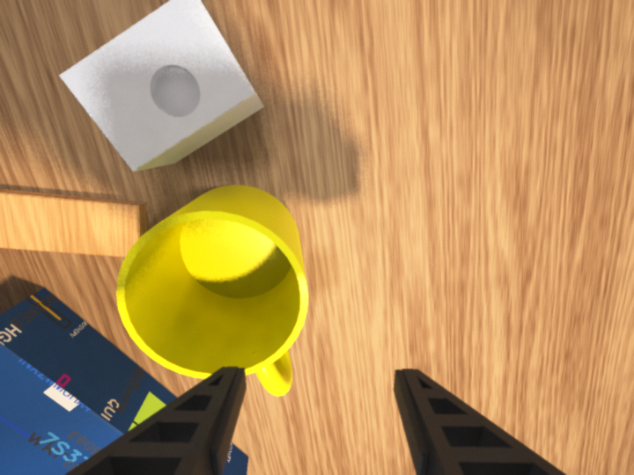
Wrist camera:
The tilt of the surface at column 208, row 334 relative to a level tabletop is 90°.
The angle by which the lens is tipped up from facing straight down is 18°.
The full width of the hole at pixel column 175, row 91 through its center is 2 cm.
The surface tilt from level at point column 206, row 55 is 0°.
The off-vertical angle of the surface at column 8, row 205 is 90°.
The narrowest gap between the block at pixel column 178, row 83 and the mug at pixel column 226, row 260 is 2 cm.
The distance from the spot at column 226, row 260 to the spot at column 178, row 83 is 10 cm.
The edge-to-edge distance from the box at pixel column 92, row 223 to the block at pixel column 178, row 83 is 3 cm.
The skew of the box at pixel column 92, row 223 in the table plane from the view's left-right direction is 7°.
